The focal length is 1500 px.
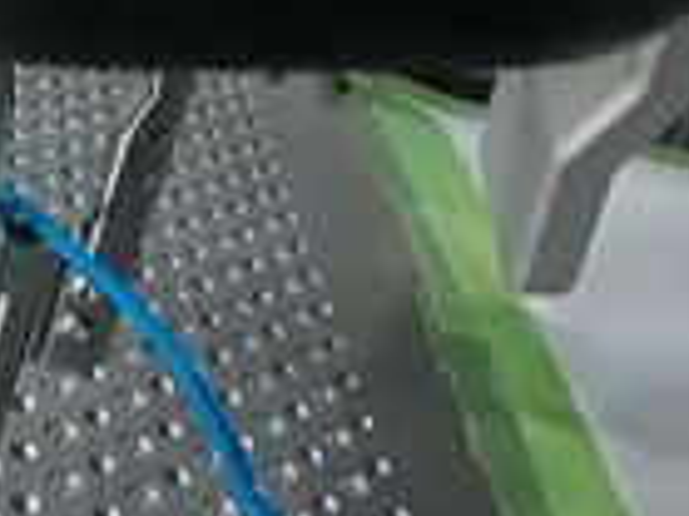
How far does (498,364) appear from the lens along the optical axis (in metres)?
0.494

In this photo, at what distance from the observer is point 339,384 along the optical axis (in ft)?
1.474

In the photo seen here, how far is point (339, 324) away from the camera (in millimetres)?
482

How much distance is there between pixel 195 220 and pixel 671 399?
0.552 ft

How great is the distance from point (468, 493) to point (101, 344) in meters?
0.219

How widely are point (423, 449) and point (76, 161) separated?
169 mm

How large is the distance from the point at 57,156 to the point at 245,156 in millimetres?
83

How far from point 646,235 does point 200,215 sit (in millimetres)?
217

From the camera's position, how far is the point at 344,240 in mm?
537

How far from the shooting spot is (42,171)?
1.658 feet

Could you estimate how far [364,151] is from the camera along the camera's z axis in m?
0.615

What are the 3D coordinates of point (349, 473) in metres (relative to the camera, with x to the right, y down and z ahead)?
(0.001, 0.058, 0.411)

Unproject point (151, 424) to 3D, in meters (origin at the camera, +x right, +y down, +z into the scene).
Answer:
(-0.051, 0.044, 0.398)

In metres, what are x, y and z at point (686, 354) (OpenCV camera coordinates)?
(0.120, 0.034, 0.562)

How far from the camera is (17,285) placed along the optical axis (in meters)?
0.213

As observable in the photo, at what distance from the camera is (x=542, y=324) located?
21.10 inches

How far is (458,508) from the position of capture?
415 mm
